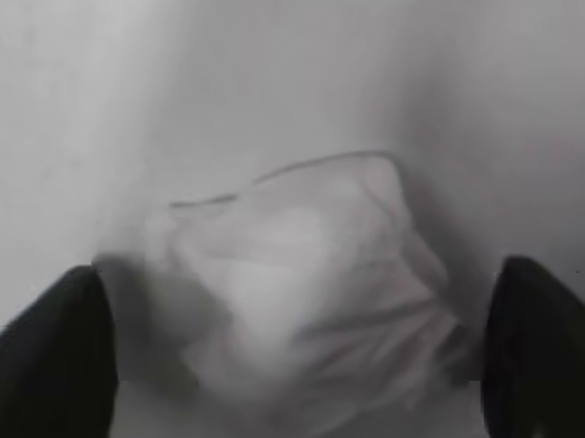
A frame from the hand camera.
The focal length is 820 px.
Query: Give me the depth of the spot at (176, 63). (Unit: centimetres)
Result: 11.6cm
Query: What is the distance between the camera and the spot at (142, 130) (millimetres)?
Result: 119mm
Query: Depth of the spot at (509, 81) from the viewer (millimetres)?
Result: 117mm
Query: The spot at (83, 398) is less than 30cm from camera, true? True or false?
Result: true
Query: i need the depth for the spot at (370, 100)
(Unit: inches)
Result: 4.6in
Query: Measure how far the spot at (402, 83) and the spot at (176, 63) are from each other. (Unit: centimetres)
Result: 3.2cm
